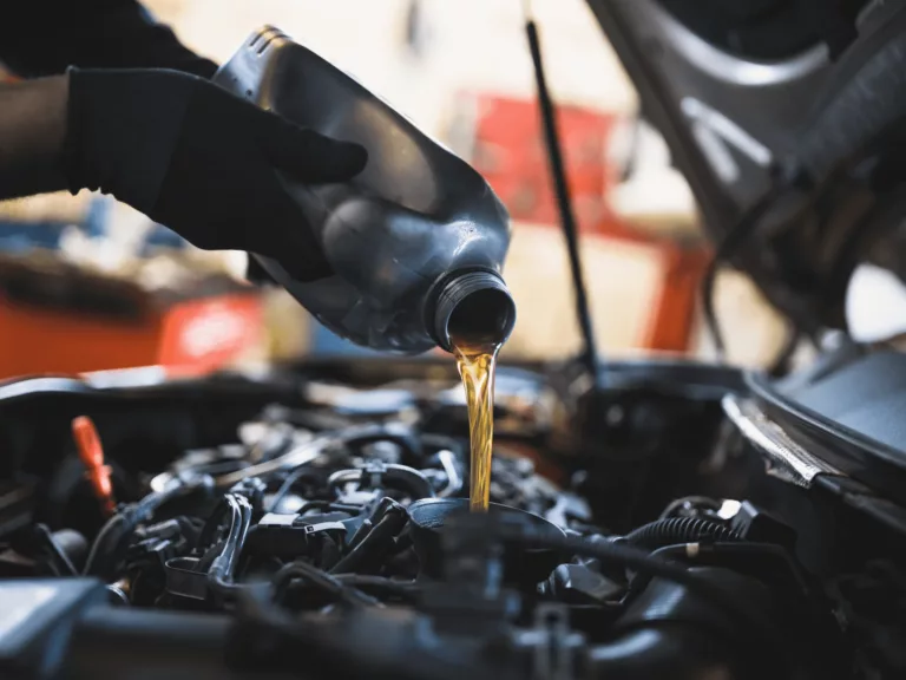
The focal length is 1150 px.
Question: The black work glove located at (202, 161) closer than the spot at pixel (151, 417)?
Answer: yep

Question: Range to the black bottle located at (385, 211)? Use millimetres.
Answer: Estimated at 690 millimetres.

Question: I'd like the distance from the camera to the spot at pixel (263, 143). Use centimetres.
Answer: 67.4 centimetres, roughly.

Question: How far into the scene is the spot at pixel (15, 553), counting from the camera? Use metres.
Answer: I'd say 0.701 metres.

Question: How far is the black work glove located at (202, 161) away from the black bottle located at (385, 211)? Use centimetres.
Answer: Somewhere around 11.1 centimetres.

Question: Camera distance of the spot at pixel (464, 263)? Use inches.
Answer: 26.9 inches or so.

